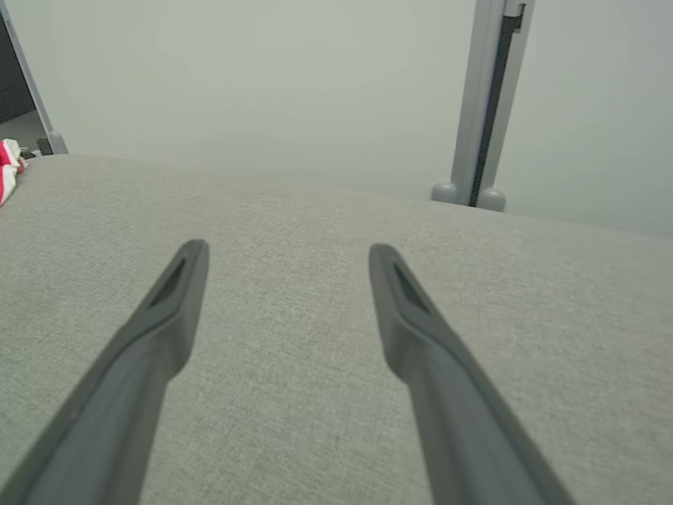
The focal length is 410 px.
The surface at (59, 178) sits 0.470 m from the camera.
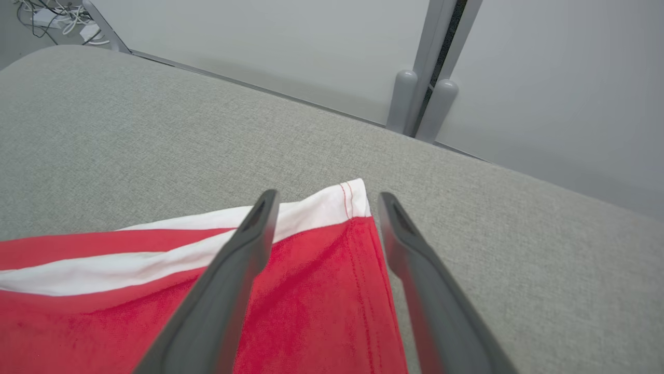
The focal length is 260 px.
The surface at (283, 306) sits 0.159 m from the camera.
